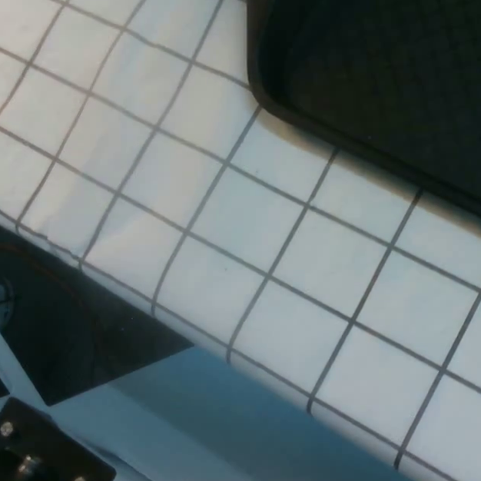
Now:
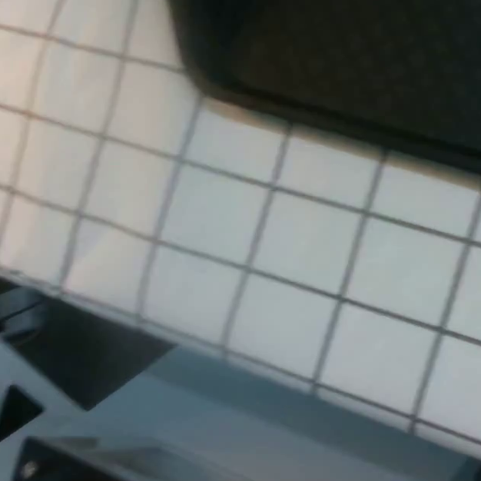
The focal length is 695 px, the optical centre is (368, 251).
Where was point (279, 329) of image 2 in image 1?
[286, 338]
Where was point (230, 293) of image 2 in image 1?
[248, 296]
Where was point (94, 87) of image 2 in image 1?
[159, 82]
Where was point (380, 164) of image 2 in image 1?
[412, 204]
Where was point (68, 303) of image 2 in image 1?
[86, 275]
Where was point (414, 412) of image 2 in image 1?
[403, 445]
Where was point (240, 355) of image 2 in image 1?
[244, 356]
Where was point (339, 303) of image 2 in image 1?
[349, 326]
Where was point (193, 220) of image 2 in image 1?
[225, 222]
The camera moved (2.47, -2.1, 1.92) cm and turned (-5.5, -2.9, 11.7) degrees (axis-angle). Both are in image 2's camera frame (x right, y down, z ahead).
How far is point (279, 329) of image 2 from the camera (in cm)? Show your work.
Same point in image 1: (286, 338)
Lens distortion: small
With the camera's turn undone = (286, 338) rotated by (5.5, 2.9, -11.7) degrees = (334, 282)
Disparity in x = 334 - 279 = 55 px
Pixels from centre = 334 - 368 = -34 px
Depth = (focal length * move right - pixels from centre * move ahead) / disparity = (695 * 2.47 - (-34) * 1.92) / 55 = (1716.65 - (-65.28)) / 55 = 1781.93 / 55 = 32.4 cm
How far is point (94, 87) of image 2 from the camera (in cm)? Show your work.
Same point in image 1: (159, 82)
Lens distortion: small
With the camera's turn undone = (159, 82) rotated by (5.5, 2.9, -11.7) degrees = (155, 56)
Disparity in x = 155 - 94 = 61 px
Pixels from centre = 155 - 368 = -213 px
Depth = (focal length * move right - pixels from centre * move ahead) / disparity = (695 * 2.47 - (-213) * 1.92) / 61 = (1716.65 - (-408.96)) / 61 = 2125.61 / 61 = 34.8 cm
